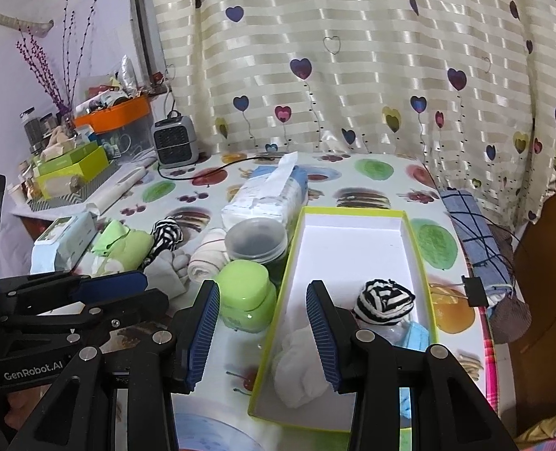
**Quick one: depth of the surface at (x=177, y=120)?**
57.3 cm

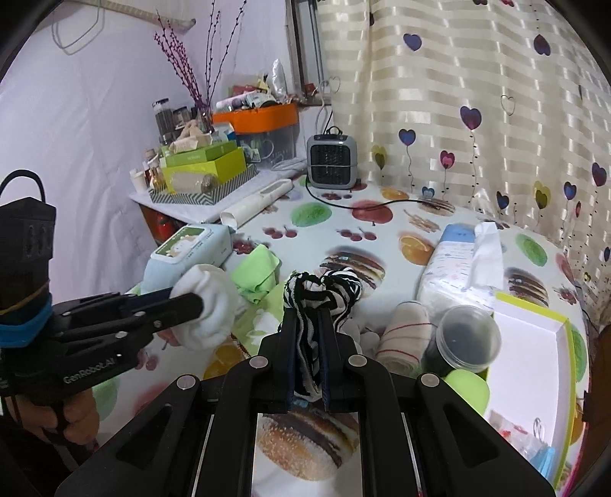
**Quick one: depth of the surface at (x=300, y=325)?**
11.2 cm

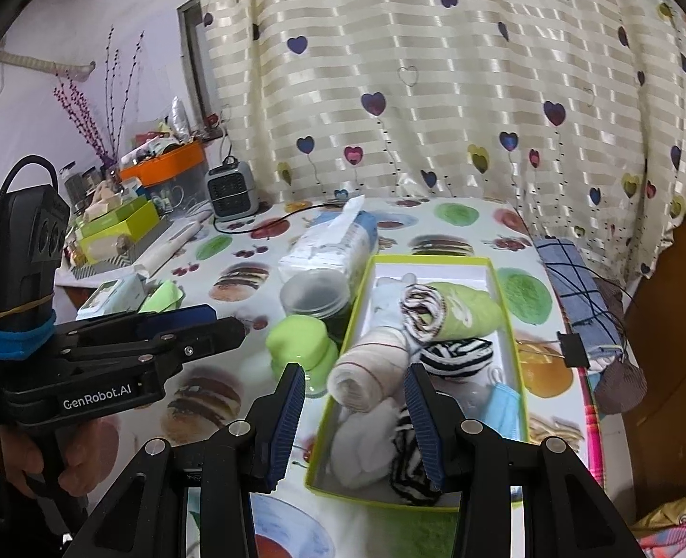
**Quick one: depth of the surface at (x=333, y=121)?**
65.0 cm

